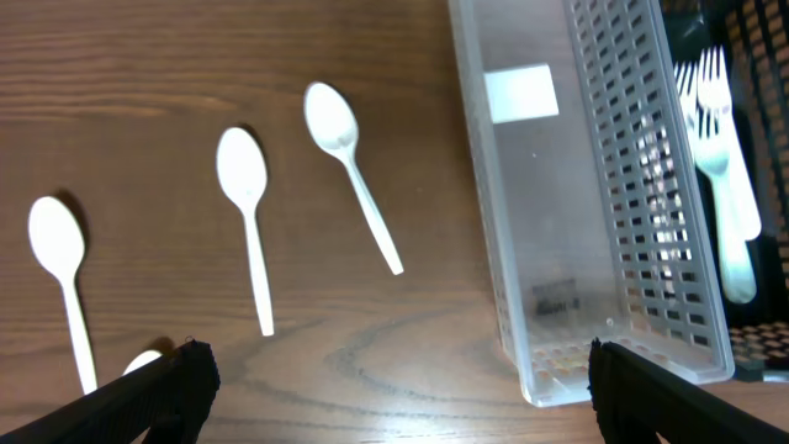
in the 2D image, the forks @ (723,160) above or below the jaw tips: above
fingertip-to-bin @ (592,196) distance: 298mm
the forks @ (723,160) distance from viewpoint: 326mm
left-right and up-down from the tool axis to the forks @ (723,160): right 268mm; down 26mm
